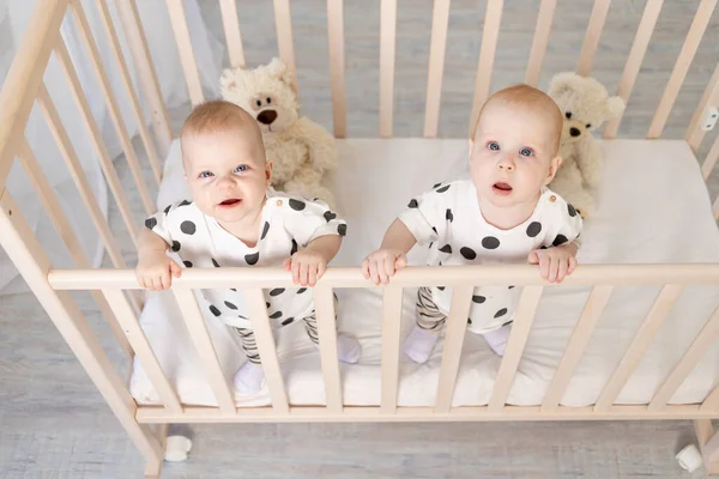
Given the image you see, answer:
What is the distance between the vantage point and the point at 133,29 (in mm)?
1305

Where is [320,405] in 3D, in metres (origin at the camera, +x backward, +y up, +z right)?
(-1.24, -0.29, -0.07)

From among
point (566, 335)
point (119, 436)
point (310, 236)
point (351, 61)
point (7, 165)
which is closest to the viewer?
point (7, 165)

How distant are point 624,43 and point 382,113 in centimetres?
106

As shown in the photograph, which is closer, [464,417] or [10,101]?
[10,101]

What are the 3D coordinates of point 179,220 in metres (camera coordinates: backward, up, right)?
(-1.03, 0.03, -0.26)

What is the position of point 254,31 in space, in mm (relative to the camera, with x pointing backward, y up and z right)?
(-2186, 638, -322)

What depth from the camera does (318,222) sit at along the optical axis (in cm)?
105

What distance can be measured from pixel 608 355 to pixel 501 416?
21 centimetres

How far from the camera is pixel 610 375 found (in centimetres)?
119

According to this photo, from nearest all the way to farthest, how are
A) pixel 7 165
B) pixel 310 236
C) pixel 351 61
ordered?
pixel 7 165 < pixel 310 236 < pixel 351 61

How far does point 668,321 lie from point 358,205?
23.9 inches

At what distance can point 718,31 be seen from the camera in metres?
2.18

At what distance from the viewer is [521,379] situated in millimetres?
1192

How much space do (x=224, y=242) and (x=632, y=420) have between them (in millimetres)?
957

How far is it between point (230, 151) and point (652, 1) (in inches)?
33.9

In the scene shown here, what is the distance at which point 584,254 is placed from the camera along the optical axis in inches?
53.6

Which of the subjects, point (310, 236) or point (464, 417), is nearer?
point (310, 236)

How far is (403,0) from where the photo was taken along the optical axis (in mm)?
2262

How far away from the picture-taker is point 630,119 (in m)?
1.99

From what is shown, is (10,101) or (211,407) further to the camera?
(211,407)

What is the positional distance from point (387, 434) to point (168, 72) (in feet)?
3.76

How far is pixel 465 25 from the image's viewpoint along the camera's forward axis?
2.22 meters
